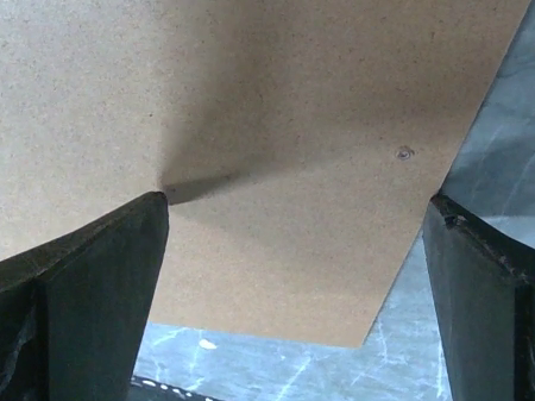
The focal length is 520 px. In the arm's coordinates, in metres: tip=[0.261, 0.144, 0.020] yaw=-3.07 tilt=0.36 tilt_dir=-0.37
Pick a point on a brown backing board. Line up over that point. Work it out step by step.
Brown backing board: at (106, 27)
Where the gripper would land: (300, 189)
Gap right in the picture ≈ -0.046 m
Gap up in the picture ≈ 0.050 m
Picture right, in the arm's axes = (cos(yaw), sin(yaw)) = (cos(-3.07), sin(-3.07)) = (-0.997, -0.072)
Picture up, in the arm's axes = (-sin(yaw), cos(yaw)) = (0.072, -0.997)
Move = gap right × picture right + gap up × picture up = -0.046 × (-0.997, -0.072) + 0.050 × (0.072, -0.997) = (0.049, -0.047) m
Target = tip + move = (0.261, 0.144) + (0.049, -0.047) = (0.310, 0.097) m
Distance to move = √(0.049² + (-0.047)²) = 0.068 m
Lined up before moving (within 0.02 m)? 0.068 ≥ 0.02, so no
